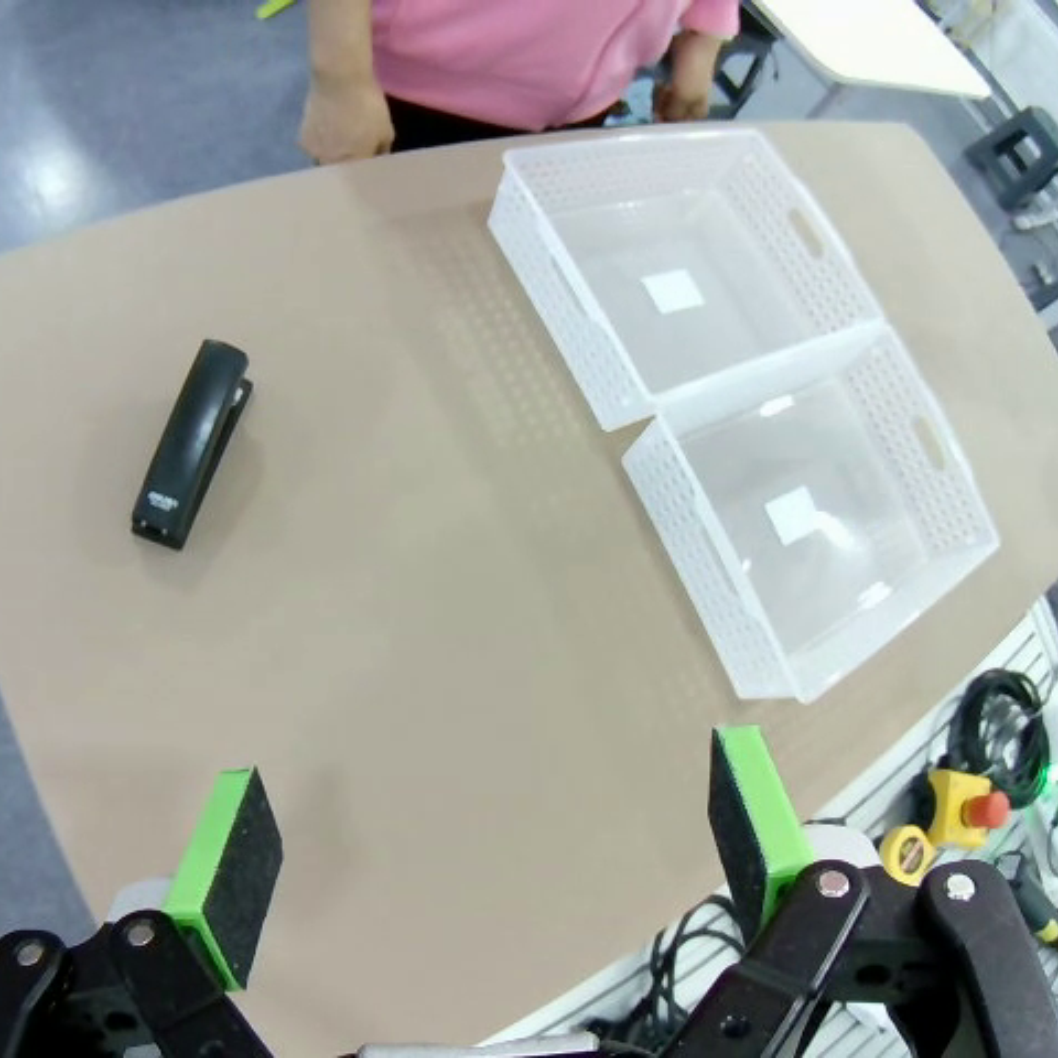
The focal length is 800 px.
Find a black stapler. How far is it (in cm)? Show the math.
Position in the image: (217, 391)
Endpoints: (151, 538), (234, 349)
Size in pixels = √((234 − 151)² + (538 − 349)²) = 206 px
True size ≈ 11.9 cm
Depth = focal length × true size / size in pixels = 800 × 11.9 / 206 = 46.2 cm
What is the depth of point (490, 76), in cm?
70.6
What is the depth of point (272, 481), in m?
0.490
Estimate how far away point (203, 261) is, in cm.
52.3
